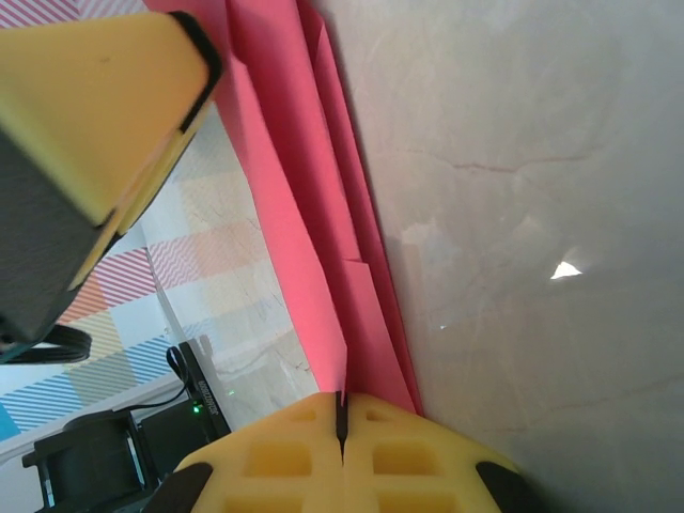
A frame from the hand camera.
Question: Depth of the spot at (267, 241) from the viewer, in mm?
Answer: The spot at (267, 241) sits about 107 mm away.

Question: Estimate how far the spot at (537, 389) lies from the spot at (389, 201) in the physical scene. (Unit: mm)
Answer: Close to 35 mm.

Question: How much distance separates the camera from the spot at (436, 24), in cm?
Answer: It's about 5 cm away.

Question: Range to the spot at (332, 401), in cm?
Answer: 8 cm from the camera.

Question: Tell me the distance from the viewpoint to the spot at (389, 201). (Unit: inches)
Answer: Looks like 3 in.

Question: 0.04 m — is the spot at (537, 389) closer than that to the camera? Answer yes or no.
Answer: no

